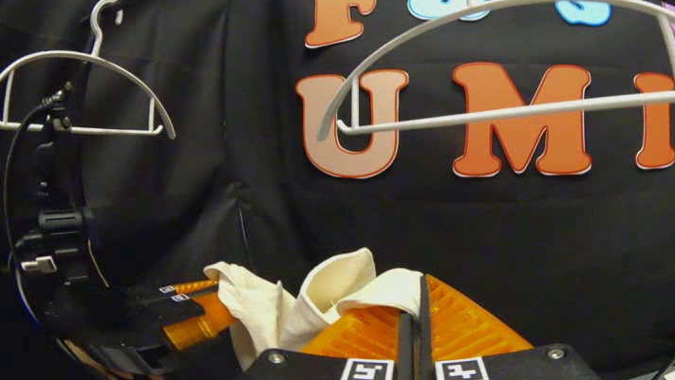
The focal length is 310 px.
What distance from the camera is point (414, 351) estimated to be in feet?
0.29

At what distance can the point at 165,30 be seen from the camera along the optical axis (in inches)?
30.90

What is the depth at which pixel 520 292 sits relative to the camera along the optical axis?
2.230 ft

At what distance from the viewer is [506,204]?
0.68 metres

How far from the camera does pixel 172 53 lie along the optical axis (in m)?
0.81

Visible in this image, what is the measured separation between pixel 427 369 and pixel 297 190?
0.85 meters

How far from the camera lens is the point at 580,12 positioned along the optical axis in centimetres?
51.5

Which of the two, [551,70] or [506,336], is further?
[551,70]

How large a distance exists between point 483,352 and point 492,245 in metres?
0.72

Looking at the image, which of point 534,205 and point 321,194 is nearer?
point 534,205

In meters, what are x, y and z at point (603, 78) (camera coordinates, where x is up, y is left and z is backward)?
(0.319, -0.707, -0.529)

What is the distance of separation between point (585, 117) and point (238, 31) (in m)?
1.11

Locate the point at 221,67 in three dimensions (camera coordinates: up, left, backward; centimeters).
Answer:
(43.0, 41.2, -89.3)

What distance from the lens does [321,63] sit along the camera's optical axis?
836 millimetres

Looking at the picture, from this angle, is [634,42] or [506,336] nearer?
[506,336]

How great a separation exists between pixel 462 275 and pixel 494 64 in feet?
2.17

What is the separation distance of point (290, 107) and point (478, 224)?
66.0cm

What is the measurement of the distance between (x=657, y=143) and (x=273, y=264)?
124.3cm

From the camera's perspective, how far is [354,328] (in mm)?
106

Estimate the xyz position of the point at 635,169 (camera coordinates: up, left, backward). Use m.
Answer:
(0.018, -0.778, -0.517)

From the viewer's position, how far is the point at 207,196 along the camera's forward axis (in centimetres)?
90.3
